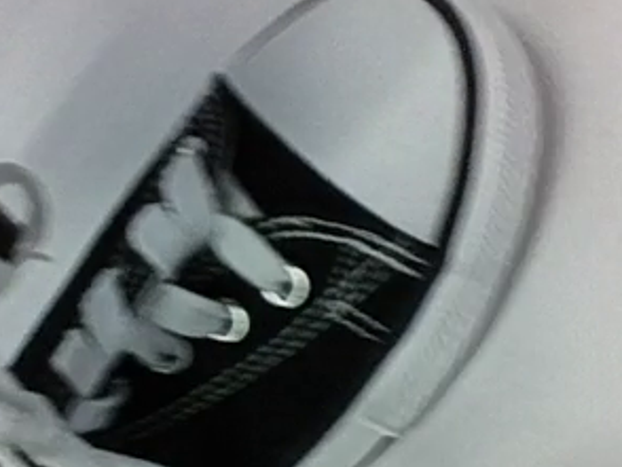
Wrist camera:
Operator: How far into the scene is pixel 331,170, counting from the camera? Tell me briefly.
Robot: From where the picture was taken, pixel 331,170 is about 14.9 centimetres away.
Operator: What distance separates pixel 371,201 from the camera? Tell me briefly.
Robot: The range from the camera to pixel 371,201 is 14.5 centimetres.
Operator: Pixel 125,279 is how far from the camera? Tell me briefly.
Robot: Measured from the camera, pixel 125,279 is 15.4 centimetres away.
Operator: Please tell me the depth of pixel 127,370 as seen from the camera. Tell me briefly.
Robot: Along the camera's viewing axis, pixel 127,370 is 15.6 centimetres out.
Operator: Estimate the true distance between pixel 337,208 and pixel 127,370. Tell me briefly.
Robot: The estimated distance from pixel 127,370 to pixel 337,208 is 5.8 centimetres.
